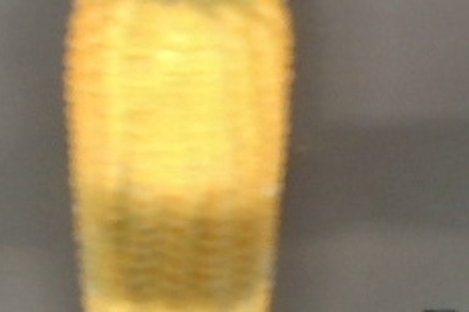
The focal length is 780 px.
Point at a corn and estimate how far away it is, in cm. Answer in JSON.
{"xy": [176, 33], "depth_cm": 16.2}
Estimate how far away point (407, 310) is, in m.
0.234
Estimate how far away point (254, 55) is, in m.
0.167
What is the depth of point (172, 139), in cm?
16.6
